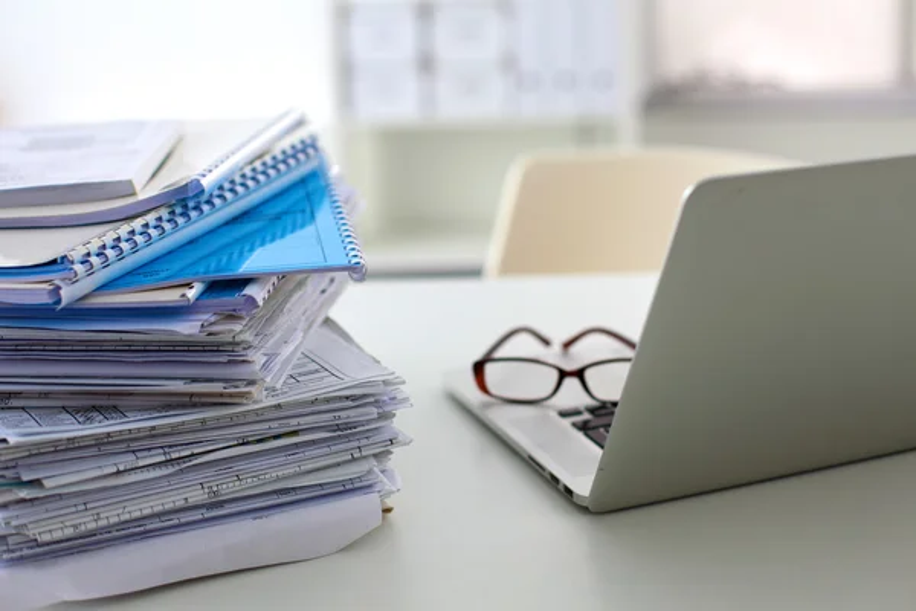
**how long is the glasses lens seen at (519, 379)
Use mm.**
59 millimetres

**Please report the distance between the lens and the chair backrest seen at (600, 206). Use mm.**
2502 millimetres

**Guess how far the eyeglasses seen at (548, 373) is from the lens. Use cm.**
151.2 centimetres

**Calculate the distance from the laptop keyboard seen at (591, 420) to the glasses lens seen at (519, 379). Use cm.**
13.3 centimetres

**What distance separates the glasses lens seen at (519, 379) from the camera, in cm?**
150.9 centimetres

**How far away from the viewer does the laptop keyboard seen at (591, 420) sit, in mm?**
1389 millimetres

